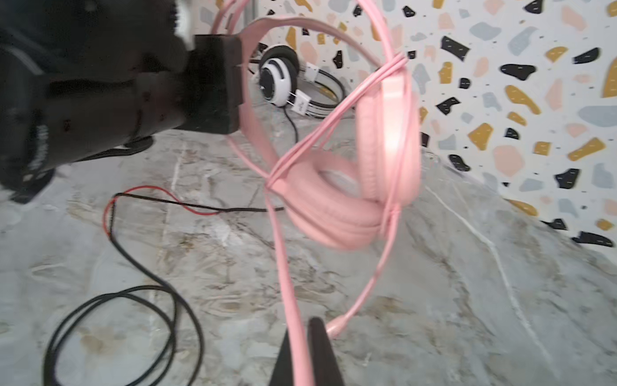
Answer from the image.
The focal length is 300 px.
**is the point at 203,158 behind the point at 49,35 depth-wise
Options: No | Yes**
Yes

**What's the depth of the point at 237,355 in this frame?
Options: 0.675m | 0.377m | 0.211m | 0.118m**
0.377m

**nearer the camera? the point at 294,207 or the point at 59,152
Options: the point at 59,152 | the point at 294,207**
the point at 59,152

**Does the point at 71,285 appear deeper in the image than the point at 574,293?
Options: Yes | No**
No

